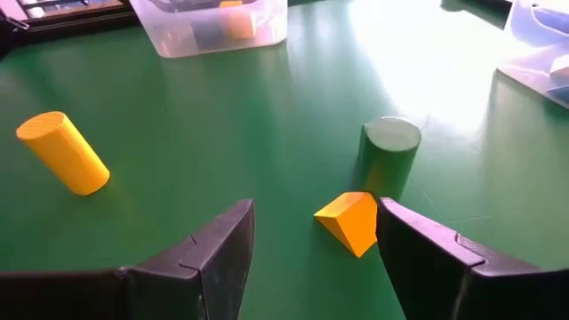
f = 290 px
### In the wrist camera image, what side-to-side and up-down translation aligns the tool tip with the yellow wedge?
right by 2.6 cm, then down by 4.0 cm

### Are my fingertips within 9 cm of the upright green cylinder located at (x=389, y=153)?
yes

### Is the smooth yellow cylinder located at (x=61, y=152) located at the right of the gripper, in this picture?
no

### How far must the jaws travel forward to reach the level of the yellow wedge?
5.7 cm

